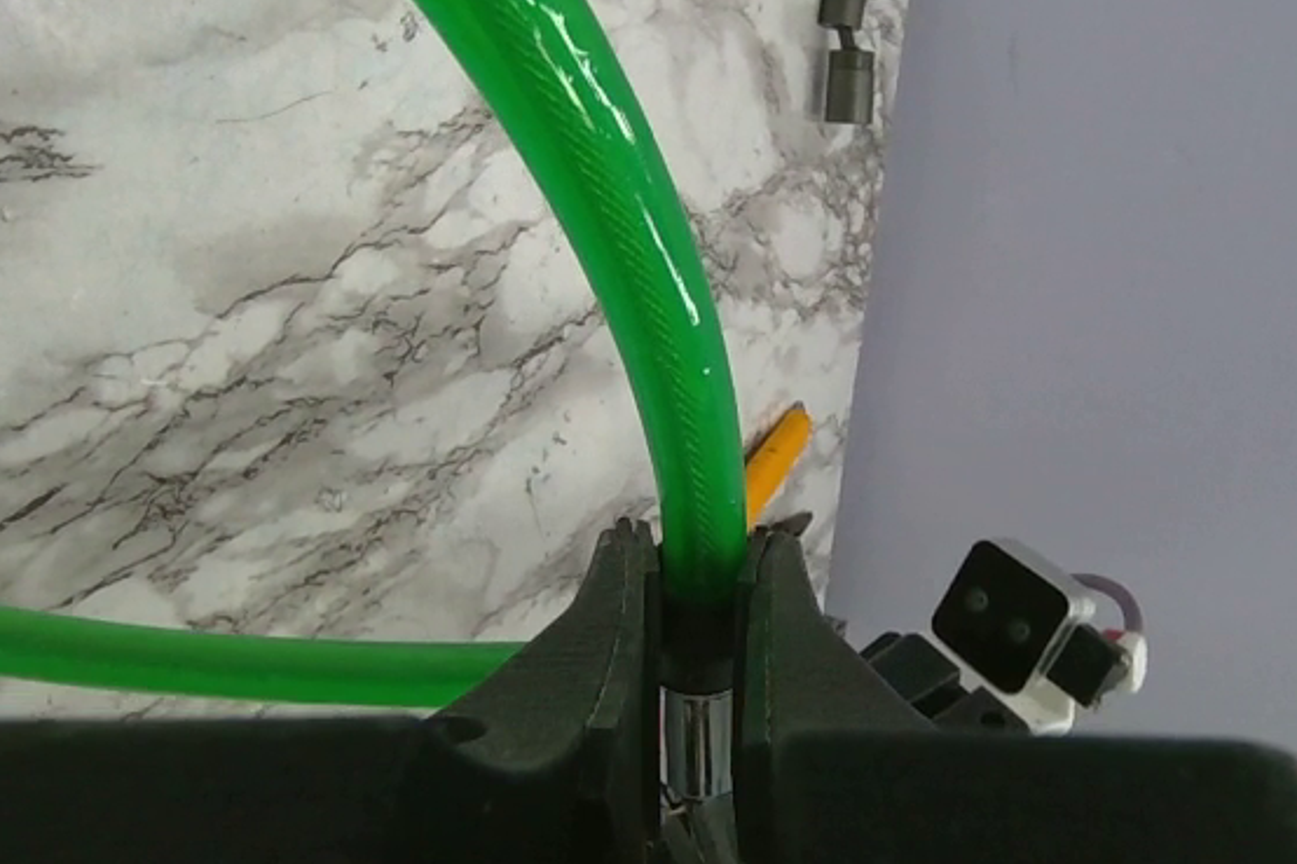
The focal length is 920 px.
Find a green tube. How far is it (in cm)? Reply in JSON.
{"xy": [94, 652], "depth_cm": 15.8}
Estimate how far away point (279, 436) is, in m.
0.264
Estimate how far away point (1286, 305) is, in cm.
61.4
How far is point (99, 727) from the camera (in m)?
0.033
